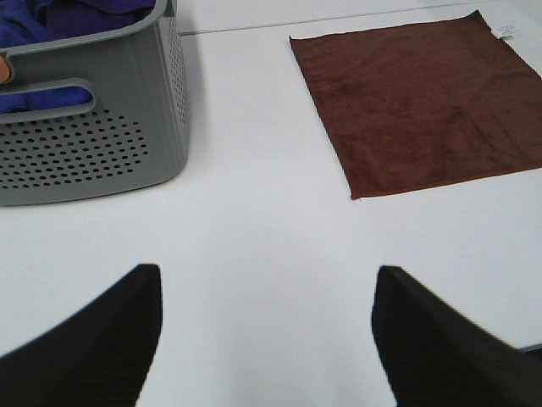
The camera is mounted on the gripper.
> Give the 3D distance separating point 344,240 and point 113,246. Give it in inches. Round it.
9 inches.
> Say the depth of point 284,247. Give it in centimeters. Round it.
42 centimeters.
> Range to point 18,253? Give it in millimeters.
417 millimeters.
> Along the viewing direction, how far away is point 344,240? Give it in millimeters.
424 millimeters.
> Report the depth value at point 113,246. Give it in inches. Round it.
17 inches.
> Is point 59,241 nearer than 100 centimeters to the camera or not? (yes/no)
Yes.
